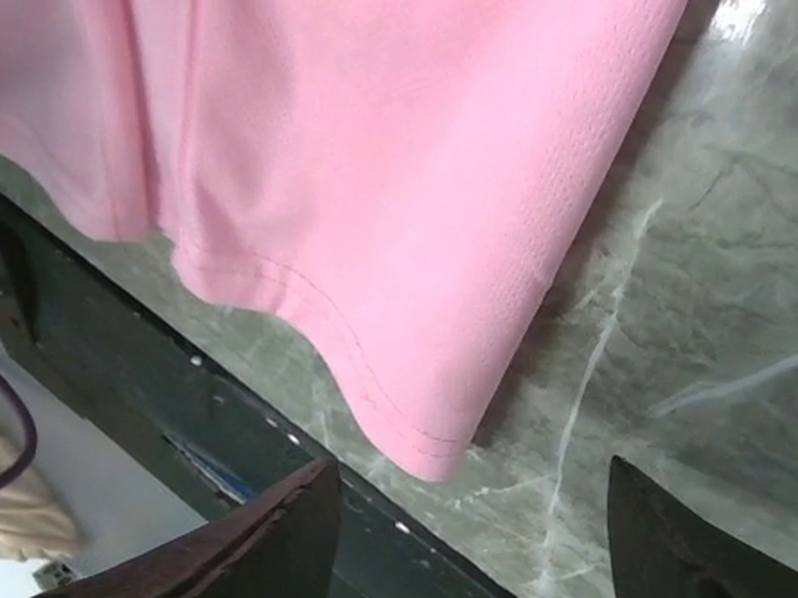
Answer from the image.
Query: Horizontal alignment with the pink cloth at [367, 148] requires moving which way, left or right?
1. left
2. right
Result: 1
Query: i need the depth for the pink cloth at [367, 148]
1. 159 mm
2. 258 mm
Result: 1
